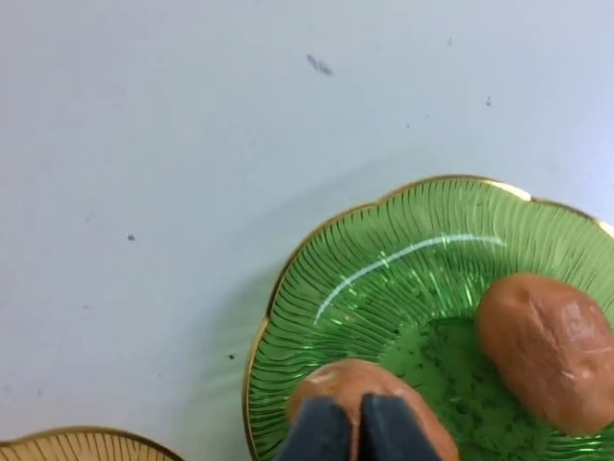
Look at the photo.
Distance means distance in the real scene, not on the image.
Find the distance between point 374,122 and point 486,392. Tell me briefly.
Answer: Point 374,122 and point 486,392 sit about 0.179 m from each other.
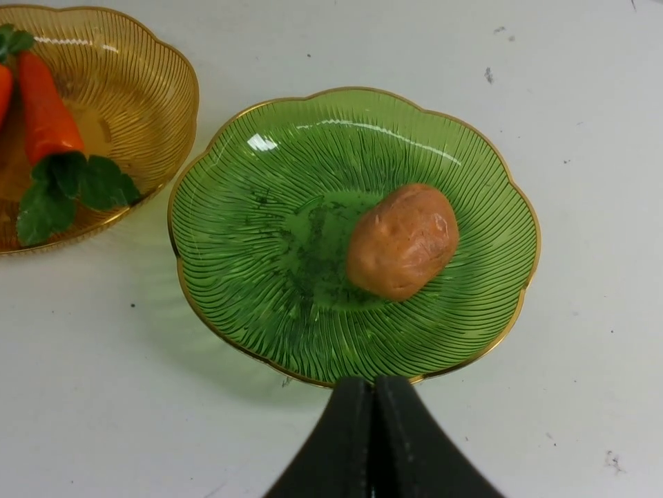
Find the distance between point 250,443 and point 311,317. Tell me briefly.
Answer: Point 250,443 and point 311,317 sit about 0.092 m from each other.
